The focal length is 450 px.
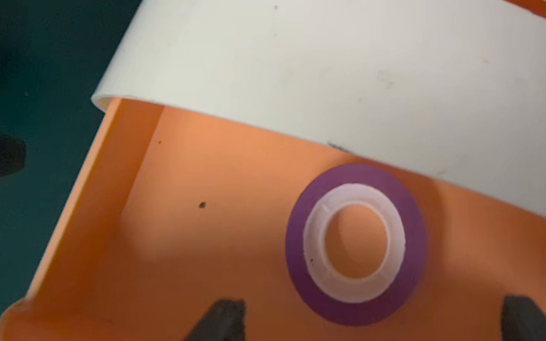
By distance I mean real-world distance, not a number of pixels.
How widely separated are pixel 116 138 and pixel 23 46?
373mm

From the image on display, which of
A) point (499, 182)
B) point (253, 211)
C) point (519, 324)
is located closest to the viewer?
point (519, 324)

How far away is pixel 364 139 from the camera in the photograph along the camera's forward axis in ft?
0.37

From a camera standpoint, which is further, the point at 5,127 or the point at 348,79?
the point at 5,127

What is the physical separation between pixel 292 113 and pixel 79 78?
40.6 centimetres

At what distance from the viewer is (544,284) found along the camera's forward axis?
0.16 m

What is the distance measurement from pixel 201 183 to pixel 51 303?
0.210 ft

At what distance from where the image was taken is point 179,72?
137 mm

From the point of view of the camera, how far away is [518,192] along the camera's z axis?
0.11 m

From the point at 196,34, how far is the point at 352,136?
0.192ft

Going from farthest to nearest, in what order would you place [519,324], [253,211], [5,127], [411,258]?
1. [5,127]
2. [253,211]
3. [411,258]
4. [519,324]

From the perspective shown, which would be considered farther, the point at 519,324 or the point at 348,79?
the point at 348,79

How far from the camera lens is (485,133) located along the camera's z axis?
0.367ft

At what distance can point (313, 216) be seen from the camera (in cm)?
18.1

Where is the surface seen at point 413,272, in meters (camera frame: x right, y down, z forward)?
(0.053, 0.034, 0.167)

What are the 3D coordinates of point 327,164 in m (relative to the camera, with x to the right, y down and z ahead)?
(0.024, -0.003, 0.191)

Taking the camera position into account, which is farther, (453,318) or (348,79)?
(453,318)

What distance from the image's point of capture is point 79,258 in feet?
0.66

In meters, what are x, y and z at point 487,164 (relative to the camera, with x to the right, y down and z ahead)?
(0.056, -0.001, 0.111)

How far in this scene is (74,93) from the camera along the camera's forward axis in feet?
1.53

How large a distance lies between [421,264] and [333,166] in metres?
0.05

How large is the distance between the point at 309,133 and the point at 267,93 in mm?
16

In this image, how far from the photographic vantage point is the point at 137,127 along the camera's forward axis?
0.20 meters
